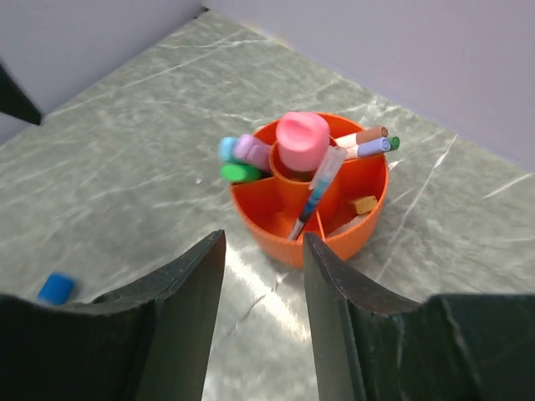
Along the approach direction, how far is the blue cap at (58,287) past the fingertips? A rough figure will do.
75 millimeters from the fingertips.
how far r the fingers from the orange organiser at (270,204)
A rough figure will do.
It's 198 millimeters.
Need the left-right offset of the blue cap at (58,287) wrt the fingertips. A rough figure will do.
Looks like 239 millimeters to the left.
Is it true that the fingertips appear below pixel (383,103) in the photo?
Yep.
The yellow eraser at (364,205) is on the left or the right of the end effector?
Right for the yellow eraser at (364,205).
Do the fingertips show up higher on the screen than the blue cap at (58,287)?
Yep.
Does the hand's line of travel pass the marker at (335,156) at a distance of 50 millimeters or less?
nope
